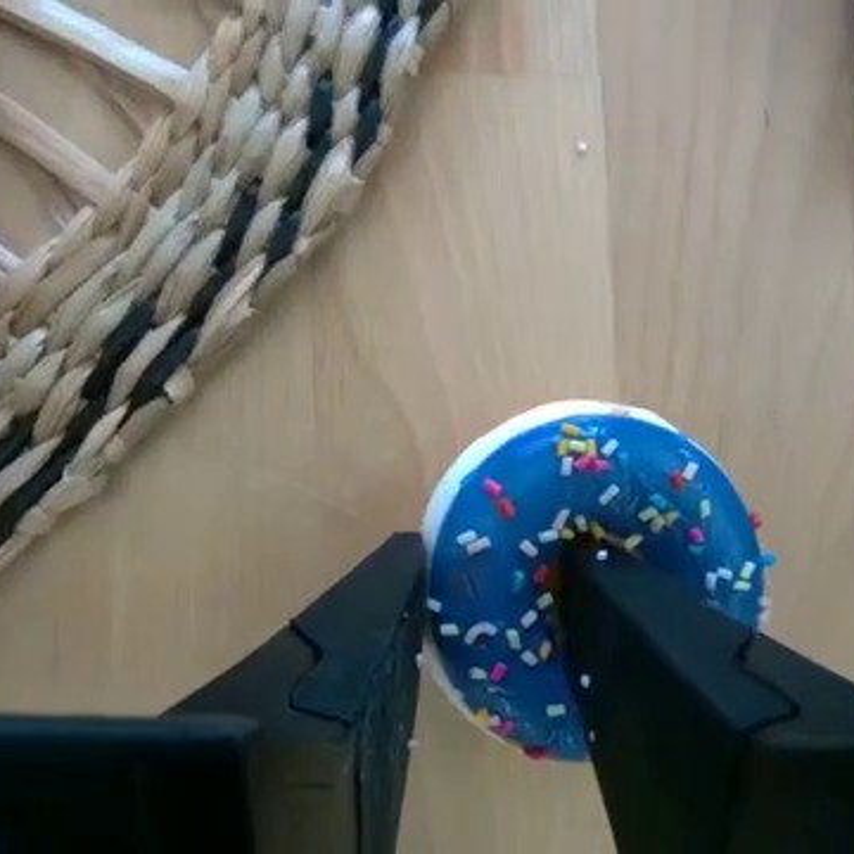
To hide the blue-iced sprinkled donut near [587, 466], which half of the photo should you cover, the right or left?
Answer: Right.
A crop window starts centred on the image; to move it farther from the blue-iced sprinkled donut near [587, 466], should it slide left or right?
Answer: Left.
